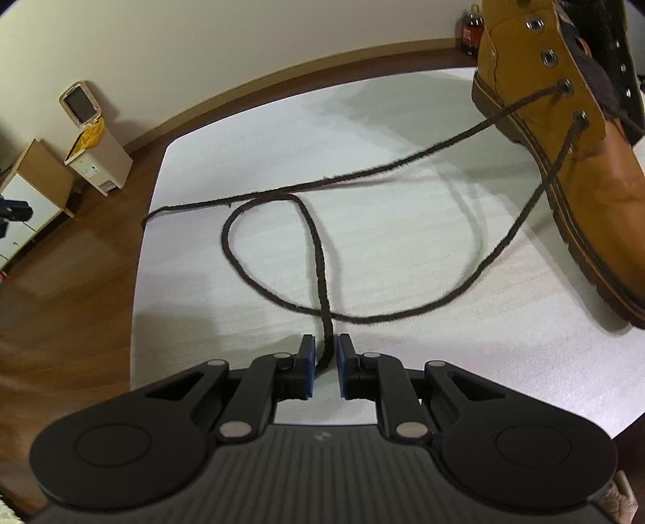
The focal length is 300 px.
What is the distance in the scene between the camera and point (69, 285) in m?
1.166

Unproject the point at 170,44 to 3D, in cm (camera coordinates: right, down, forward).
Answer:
(-77.2, -114.7, 99.9)

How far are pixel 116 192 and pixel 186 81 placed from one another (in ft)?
2.424

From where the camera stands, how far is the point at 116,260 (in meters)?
1.141

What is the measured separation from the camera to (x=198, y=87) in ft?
4.244

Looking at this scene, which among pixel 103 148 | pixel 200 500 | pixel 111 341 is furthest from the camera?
pixel 103 148

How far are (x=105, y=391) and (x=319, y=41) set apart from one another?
1938 millimetres

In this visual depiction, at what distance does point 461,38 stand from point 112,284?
2.267 metres

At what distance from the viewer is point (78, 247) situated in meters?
1.270

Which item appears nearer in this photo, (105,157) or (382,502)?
(382,502)

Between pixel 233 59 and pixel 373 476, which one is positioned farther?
pixel 233 59

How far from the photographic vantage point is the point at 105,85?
1025 millimetres

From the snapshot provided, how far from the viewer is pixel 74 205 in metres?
1.433

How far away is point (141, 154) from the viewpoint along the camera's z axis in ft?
4.820

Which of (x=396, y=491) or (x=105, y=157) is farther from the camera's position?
(x=105, y=157)

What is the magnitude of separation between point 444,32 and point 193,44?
1.378 metres

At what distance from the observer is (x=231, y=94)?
140.4 centimetres

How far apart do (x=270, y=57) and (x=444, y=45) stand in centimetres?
101.1

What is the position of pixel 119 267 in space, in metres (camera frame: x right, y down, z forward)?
(-0.932, -0.042, 1.117)

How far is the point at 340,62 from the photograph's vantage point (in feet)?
4.459

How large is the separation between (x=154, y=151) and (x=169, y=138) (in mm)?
119

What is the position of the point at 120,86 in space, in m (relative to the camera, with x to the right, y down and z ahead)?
(-1.107, -1.018, 1.084)

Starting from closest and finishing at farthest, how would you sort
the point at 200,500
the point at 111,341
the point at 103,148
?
the point at 200,500 < the point at 111,341 < the point at 103,148
